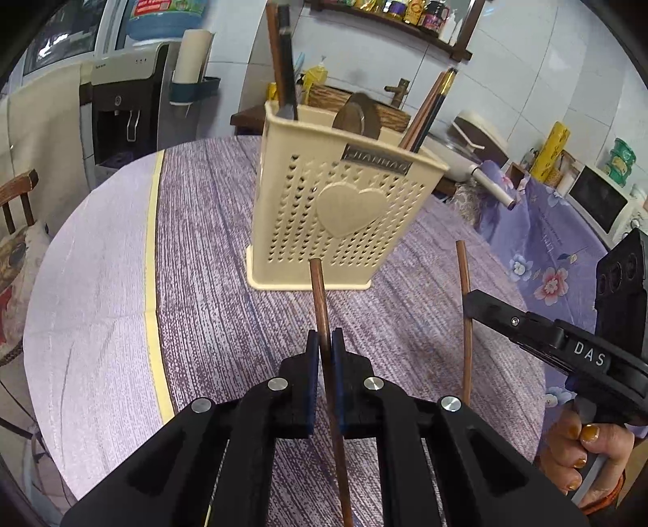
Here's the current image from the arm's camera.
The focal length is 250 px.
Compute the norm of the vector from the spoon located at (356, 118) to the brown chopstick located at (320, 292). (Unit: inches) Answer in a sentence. distance from the spoon located at (356, 118) to the brown chopstick located at (320, 292) is roughly 5 in
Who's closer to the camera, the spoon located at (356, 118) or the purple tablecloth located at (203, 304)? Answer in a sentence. Of the spoon located at (356, 118) and the purple tablecloth located at (203, 304), the shallower in depth is the spoon.
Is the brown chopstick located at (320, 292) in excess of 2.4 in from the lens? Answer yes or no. yes
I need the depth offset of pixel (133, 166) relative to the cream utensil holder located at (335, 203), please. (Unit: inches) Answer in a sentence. The extra depth of pixel (133, 166) over the cream utensil holder located at (335, 203) is 5 in.
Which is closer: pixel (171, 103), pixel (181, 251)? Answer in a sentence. Looking at pixel (171, 103) and pixel (181, 251), what sits nearer the lens is pixel (181, 251).
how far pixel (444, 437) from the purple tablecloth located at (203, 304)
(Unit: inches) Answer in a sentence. The real-world distance between pixel (444, 437) and the purple tablecloth located at (203, 304) is approximately 8 in.
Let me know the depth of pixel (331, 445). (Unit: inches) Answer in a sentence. Pixel (331, 445) lies at roughly 6 in from the camera.
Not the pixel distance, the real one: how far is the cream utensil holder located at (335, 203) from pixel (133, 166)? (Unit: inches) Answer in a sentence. The distance separating the cream utensil holder located at (335, 203) and pixel (133, 166) is roughly 15 in.
